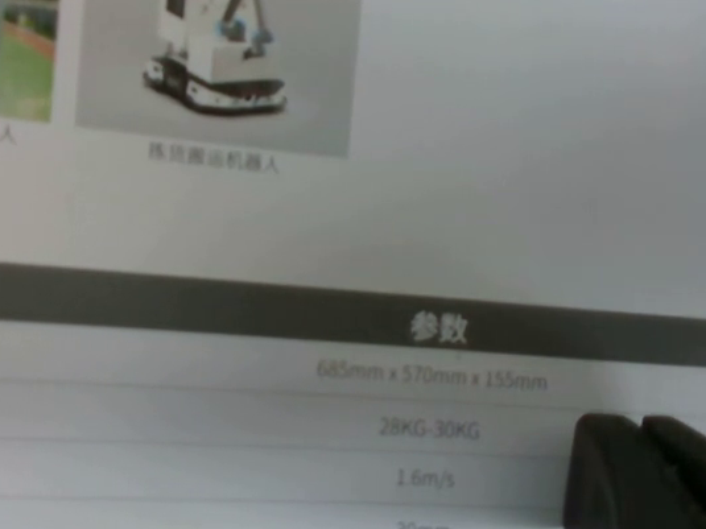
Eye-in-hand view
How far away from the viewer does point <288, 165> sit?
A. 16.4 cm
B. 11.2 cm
B
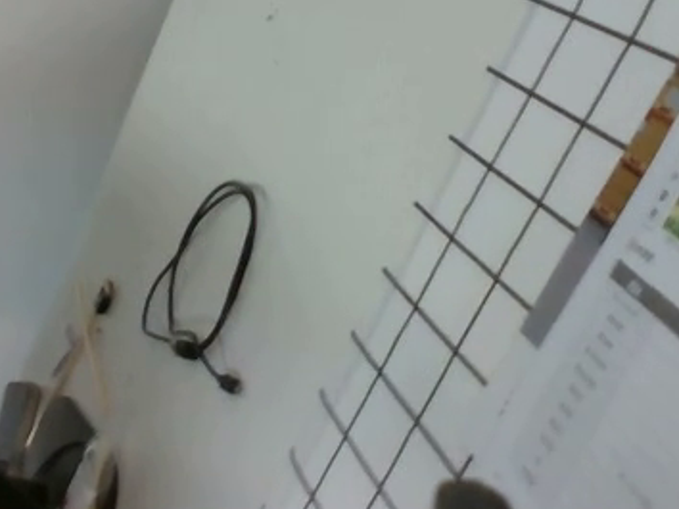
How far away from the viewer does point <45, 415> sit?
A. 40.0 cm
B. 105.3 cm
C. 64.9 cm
B
